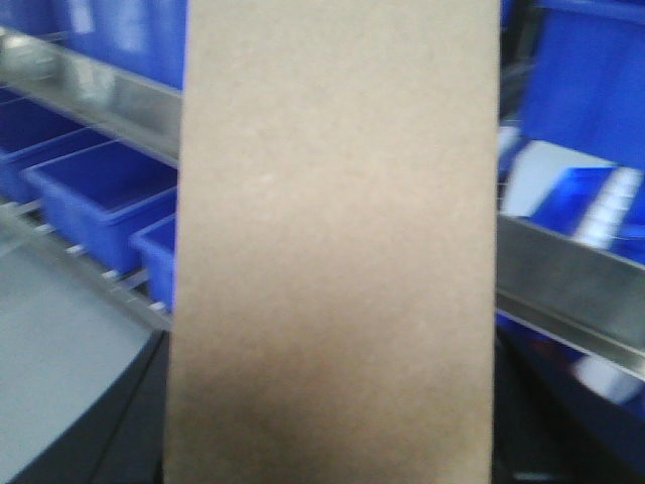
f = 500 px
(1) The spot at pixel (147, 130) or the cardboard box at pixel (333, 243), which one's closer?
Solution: The cardboard box at pixel (333, 243).
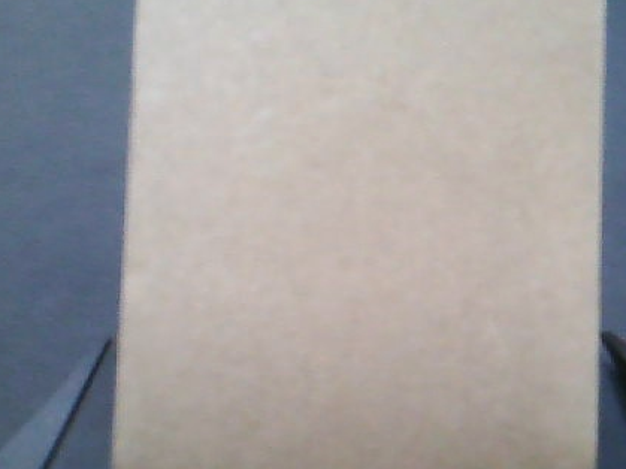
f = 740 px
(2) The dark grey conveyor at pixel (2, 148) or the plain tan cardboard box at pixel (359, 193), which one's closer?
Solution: The plain tan cardboard box.
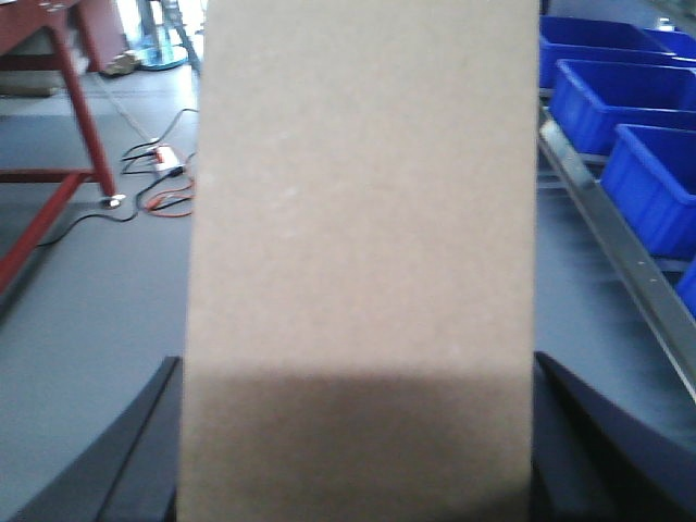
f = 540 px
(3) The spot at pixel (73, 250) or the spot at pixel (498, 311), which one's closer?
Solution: The spot at pixel (498, 311).
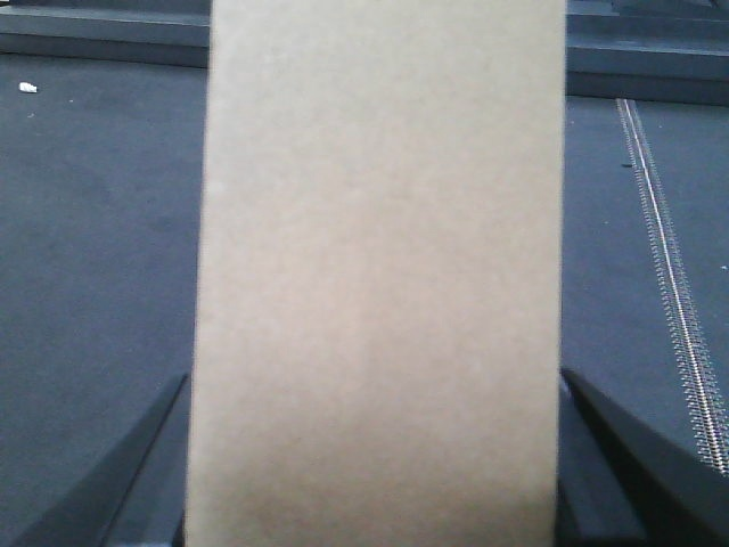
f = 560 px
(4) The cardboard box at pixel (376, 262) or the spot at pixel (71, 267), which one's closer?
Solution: The cardboard box at pixel (376, 262).
